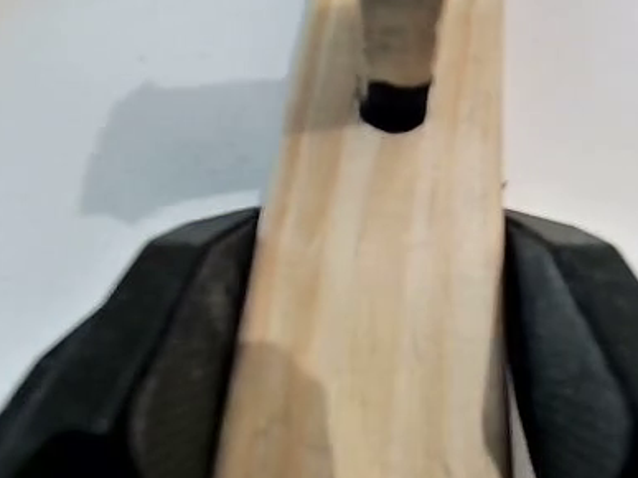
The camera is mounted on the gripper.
The estimated depth of pixel 149,84 from the camera is 5 inches.
Between pixel 114,147 and pixel 366,206, the more distant from the lens is pixel 114,147.
Looking through the camera, pixel 129,149 is about 4 inches away.
By my estimate, pixel 399,28 is 3 inches from the camera.
Measured point to point, pixel 114,147 and pixel 399,28 are 3 inches apart.
Taking depth into account, pixel 587,122 and pixel 129,149 are 4 inches apart.
